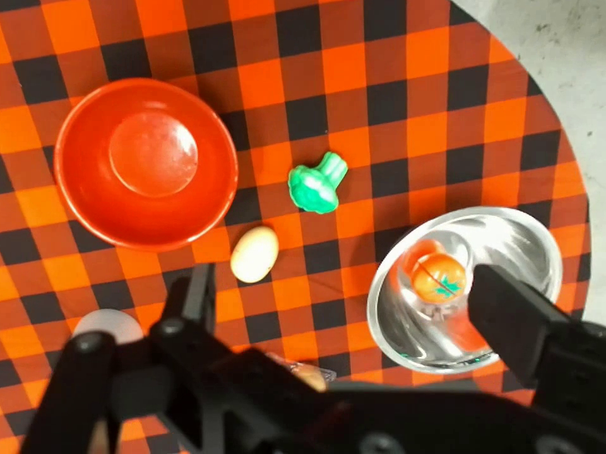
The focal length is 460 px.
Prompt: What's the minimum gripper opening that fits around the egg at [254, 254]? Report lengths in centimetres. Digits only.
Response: 4.3

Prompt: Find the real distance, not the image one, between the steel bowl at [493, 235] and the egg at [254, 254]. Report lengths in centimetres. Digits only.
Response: 25.2

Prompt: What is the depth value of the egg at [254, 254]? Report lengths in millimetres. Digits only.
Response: 478

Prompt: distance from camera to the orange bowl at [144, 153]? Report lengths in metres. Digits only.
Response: 0.464

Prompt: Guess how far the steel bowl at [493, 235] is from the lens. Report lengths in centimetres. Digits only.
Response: 48.8

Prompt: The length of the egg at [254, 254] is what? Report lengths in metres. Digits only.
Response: 0.063

